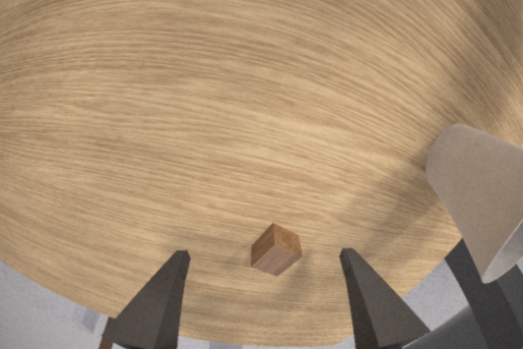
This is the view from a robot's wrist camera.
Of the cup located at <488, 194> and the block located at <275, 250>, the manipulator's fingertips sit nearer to the block.
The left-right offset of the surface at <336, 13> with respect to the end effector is 4 cm right.
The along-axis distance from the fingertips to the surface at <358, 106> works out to 4 cm.
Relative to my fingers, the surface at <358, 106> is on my right.
